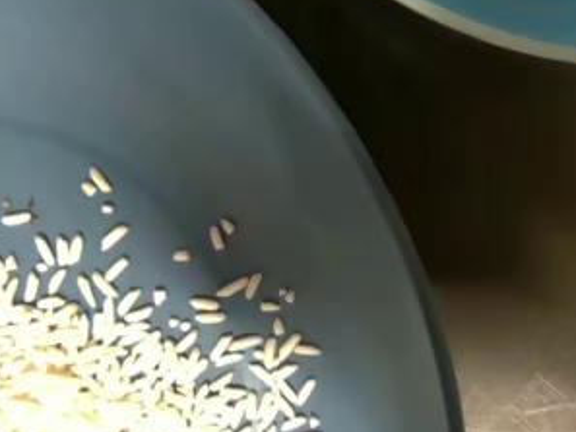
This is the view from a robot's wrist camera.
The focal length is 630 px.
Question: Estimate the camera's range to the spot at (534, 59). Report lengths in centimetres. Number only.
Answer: 11.7

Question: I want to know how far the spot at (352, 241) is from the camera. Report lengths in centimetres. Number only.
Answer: 12.2

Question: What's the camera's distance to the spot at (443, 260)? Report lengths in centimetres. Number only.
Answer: 12.4

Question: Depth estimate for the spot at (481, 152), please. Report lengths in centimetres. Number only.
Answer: 12.0

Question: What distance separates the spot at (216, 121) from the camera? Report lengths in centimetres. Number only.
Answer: 12.6

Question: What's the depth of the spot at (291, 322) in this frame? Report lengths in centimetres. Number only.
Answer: 13.0

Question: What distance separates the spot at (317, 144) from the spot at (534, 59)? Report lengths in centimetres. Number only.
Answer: 4.5

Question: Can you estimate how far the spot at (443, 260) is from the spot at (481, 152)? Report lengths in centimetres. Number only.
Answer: 2.3

